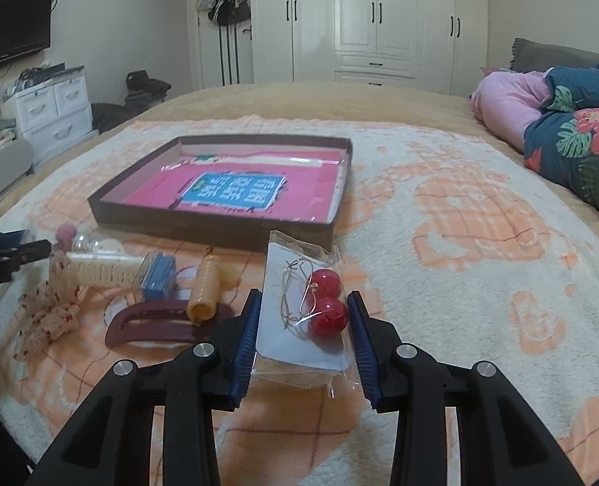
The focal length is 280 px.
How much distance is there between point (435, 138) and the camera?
0.537 meters

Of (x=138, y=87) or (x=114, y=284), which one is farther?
(x=138, y=87)

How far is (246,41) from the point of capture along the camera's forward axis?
2.507 m

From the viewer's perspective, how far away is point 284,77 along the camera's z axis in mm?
2327

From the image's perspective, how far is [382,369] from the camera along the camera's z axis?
71mm

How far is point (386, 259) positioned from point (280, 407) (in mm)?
150

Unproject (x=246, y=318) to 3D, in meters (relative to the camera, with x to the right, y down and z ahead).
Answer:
(-0.019, 0.027, 0.093)

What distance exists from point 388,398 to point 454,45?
3.006m

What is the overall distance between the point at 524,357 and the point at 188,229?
302mm

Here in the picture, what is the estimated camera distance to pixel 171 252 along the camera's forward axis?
247 mm

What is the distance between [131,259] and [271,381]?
0.145 m

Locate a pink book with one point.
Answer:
[236, 191]

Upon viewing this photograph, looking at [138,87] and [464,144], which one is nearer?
[464,144]

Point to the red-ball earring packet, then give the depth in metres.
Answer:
[305, 316], 0.112 metres

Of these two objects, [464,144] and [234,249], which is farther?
[464,144]

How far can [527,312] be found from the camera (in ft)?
0.527

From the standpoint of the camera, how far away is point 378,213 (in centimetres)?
28.6

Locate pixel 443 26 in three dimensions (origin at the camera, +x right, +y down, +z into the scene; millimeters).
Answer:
(1377, -2055, 1724)

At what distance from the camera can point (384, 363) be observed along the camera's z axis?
2.87 inches
